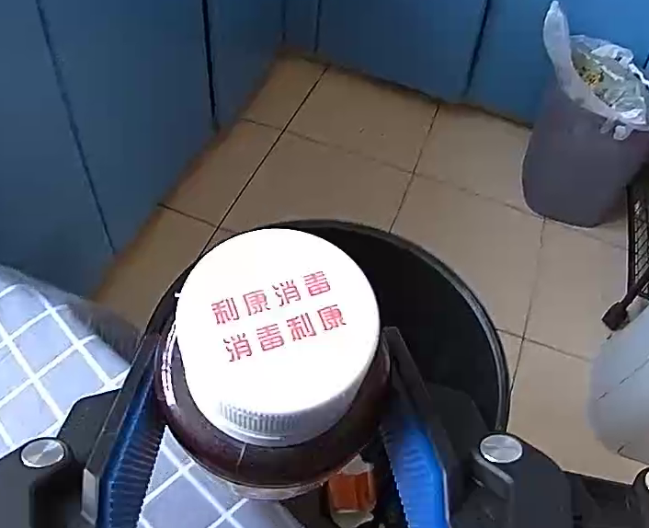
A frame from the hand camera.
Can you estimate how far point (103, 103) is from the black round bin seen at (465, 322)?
61.1 cm
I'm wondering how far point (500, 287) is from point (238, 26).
71.8 cm
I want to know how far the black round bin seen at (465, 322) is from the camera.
36.7 cm
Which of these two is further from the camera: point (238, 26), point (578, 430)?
point (238, 26)
